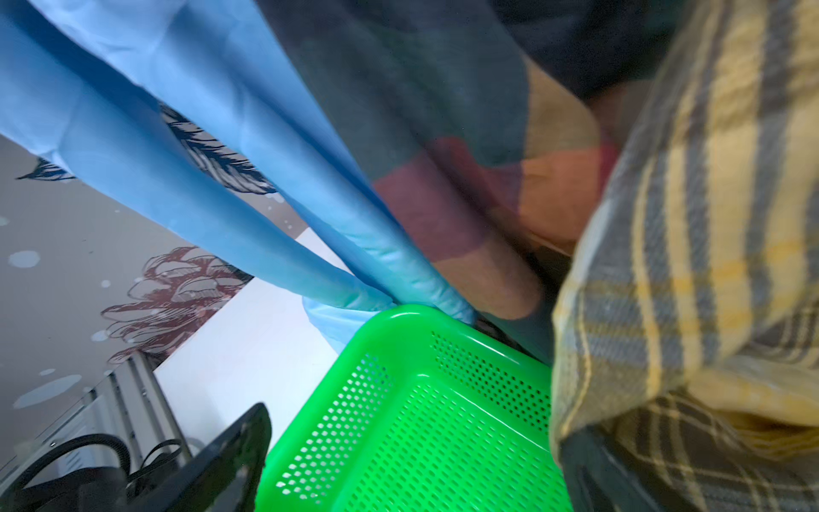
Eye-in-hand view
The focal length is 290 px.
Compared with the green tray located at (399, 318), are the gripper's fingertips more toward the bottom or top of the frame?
The gripper's fingertips are closer to the bottom edge than the green tray located at (399, 318).
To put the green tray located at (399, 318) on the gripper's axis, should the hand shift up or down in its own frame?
Move the gripper down.
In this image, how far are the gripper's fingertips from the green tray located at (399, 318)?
21.5 cm from the fingertips.
